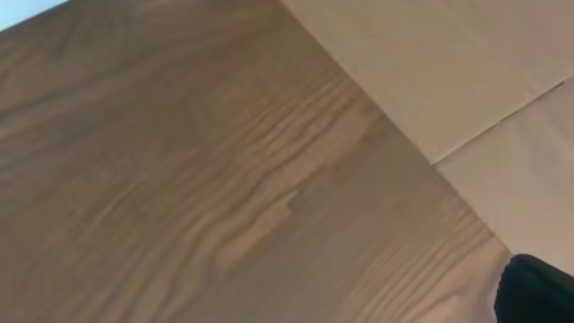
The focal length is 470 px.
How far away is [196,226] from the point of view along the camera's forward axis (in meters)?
0.469

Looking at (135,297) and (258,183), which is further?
(258,183)

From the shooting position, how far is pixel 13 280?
1.337 feet

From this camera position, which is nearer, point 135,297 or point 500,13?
point 500,13

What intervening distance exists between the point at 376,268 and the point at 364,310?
4.4 cm

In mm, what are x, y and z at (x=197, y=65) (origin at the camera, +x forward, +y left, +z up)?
(532, 104, 111)

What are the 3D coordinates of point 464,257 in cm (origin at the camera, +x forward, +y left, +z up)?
(53.8, -19.0, -10.3)

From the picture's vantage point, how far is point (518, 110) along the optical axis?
43.2 centimetres

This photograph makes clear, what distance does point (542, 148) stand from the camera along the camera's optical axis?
0.436 meters

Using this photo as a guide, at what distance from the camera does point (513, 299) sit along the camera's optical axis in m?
0.095

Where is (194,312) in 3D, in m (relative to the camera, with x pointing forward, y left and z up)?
(0.442, 0.087, -0.140)

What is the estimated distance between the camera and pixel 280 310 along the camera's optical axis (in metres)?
0.464

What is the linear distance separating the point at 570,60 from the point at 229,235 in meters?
0.328

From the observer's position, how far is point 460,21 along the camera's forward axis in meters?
0.420

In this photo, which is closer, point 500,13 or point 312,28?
point 500,13

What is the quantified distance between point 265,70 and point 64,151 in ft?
0.797

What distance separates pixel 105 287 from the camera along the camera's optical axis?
42.7 centimetres

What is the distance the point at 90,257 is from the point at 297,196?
216 mm

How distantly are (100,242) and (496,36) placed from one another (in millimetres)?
399

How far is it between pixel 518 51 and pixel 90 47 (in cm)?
42.5

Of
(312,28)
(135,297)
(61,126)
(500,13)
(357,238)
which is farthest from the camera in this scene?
(312,28)

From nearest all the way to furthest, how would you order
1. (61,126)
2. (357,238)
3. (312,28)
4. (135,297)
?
(135,297) → (61,126) → (357,238) → (312,28)

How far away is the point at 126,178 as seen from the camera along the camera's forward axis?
0.466 metres
